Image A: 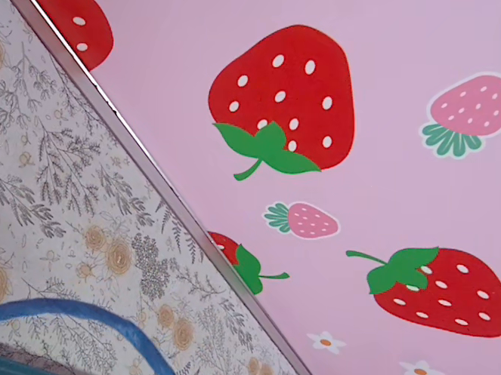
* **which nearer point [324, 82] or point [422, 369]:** point [324, 82]
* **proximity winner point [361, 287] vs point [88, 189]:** point [88, 189]
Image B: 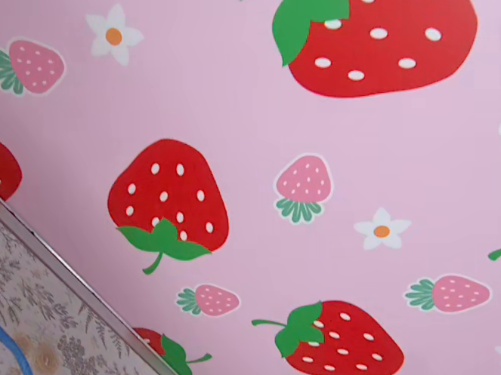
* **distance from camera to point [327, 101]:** 54.5 centimetres
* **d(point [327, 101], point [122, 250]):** 33.8 centimetres
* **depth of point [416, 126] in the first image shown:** 52.2 centimetres
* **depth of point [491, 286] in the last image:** 66.3 centimetres
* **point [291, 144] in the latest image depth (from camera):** 57.7 centimetres
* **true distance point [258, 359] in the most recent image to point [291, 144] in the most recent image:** 36.1 centimetres
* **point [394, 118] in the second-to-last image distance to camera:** 52.3 centimetres
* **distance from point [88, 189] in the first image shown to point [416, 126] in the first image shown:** 34.5 centimetres
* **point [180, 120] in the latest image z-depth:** 57.3 centimetres
